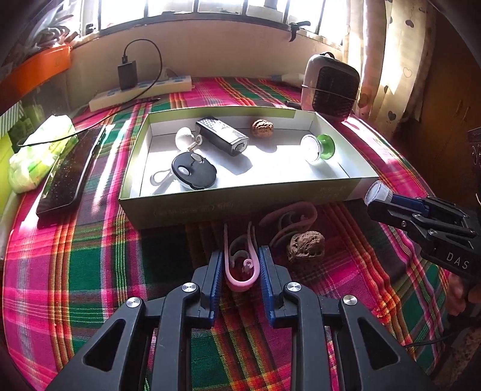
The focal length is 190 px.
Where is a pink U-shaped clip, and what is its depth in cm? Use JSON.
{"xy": [251, 262], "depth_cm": 11.1}
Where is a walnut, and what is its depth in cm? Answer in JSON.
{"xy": [308, 244], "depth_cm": 11.2}
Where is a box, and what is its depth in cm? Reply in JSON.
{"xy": [271, 174], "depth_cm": 18.9}
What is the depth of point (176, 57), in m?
0.37
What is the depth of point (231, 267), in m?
0.11
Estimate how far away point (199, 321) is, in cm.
6.4
